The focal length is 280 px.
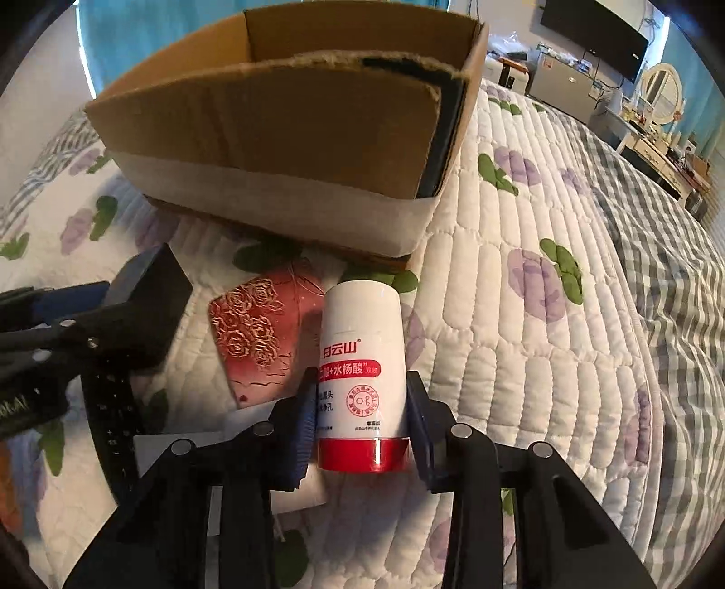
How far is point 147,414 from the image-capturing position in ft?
0.37

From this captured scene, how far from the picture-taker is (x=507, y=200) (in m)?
0.17

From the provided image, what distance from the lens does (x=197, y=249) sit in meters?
0.15

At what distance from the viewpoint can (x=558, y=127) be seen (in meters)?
0.22

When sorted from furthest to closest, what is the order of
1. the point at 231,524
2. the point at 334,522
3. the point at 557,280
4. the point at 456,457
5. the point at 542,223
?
the point at 542,223 → the point at 557,280 → the point at 334,522 → the point at 456,457 → the point at 231,524

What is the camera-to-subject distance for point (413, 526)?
0.09m

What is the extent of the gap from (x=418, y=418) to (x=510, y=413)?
50mm

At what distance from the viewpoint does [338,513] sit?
0.10 m

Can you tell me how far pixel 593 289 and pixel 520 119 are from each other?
215 mm

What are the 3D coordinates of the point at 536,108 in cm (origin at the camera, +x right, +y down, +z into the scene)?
(22.1, -24.8, 23.7)

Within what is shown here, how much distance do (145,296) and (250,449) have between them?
0.287ft

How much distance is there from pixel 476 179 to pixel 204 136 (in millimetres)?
171

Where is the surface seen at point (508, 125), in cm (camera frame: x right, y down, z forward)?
(14.6, -17.9, 21.0)

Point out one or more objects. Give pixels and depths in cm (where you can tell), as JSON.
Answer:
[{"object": "box", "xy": [271, 122], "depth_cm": 6.8}, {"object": "wall TV", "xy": [594, 36]}, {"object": "red band", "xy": [360, 362]}, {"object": "grey checked blanket", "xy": [656, 236]}, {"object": "mirror", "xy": [661, 94]}, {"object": "black strip", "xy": [111, 421]}]

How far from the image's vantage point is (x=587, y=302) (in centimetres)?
12.5

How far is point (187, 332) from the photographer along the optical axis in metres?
0.14

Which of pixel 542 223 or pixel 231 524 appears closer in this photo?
pixel 231 524

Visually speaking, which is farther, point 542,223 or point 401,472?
point 542,223
